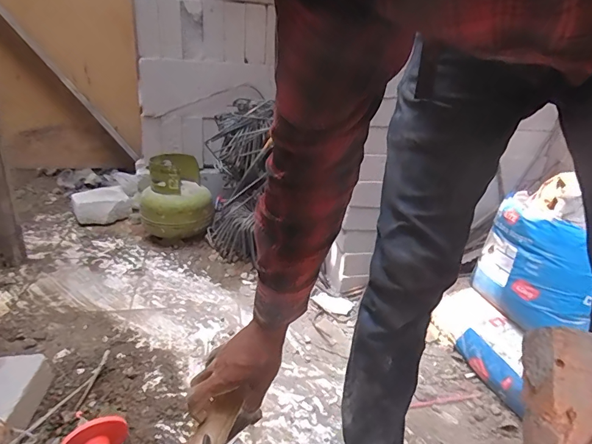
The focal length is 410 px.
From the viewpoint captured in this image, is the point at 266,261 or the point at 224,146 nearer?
the point at 266,261

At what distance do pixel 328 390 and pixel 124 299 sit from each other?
0.68m

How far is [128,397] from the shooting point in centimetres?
87.9

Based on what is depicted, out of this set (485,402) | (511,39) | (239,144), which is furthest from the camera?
(239,144)

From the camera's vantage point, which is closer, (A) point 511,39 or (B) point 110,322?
(A) point 511,39

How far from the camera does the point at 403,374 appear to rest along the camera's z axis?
59.6 cm

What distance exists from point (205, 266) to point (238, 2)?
3.208 ft

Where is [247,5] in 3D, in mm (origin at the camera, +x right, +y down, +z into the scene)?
(-183, -811, 1523)

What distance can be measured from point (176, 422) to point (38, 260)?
910 mm

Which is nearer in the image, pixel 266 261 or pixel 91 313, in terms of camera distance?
pixel 266 261

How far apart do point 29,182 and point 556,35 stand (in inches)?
92.71

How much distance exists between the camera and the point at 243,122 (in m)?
1.35

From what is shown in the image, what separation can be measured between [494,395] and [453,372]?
0.322ft

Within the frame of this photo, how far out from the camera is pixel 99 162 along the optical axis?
92.13 inches

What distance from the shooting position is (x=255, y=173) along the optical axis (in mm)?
1357

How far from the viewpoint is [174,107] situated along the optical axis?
1.63 meters

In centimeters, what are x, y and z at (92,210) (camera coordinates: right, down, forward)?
(-86.0, -4.8, 171.4)

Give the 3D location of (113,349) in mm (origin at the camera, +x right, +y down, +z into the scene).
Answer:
(-459, 320, 1022)

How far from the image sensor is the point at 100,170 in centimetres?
229.7

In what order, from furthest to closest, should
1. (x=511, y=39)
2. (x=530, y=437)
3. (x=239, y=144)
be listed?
(x=239, y=144) → (x=530, y=437) → (x=511, y=39)

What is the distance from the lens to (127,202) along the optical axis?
181.4cm

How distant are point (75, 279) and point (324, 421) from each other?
0.94 m

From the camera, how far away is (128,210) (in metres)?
1.80
